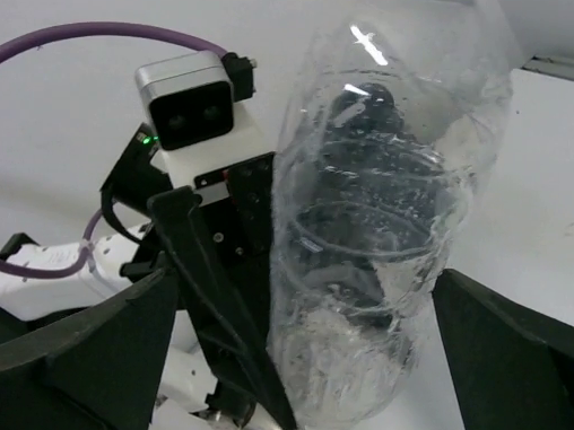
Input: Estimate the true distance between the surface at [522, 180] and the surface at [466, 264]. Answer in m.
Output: 0.164 m
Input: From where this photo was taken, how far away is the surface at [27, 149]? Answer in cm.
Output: 77.0 cm
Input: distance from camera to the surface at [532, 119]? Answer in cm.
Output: 72.9 cm
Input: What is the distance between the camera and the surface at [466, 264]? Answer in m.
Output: 0.647 m
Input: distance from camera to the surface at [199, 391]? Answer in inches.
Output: 23.1 in
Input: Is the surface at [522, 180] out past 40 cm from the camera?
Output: Yes
